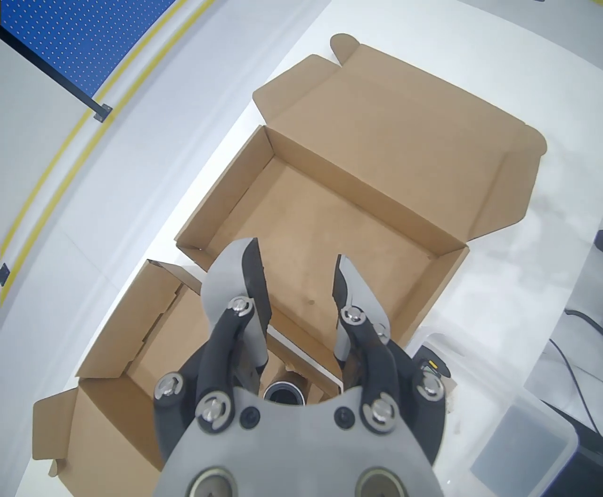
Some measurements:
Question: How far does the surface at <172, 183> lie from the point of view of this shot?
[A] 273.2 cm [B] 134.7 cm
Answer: [B]

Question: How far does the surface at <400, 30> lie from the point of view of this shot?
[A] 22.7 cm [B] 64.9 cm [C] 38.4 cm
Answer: [C]

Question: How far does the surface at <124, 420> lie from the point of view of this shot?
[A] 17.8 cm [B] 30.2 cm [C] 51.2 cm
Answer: [B]

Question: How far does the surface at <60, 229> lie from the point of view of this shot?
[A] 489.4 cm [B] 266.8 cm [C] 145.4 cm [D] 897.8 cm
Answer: [C]

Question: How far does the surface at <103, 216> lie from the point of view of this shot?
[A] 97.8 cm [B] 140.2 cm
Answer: [B]

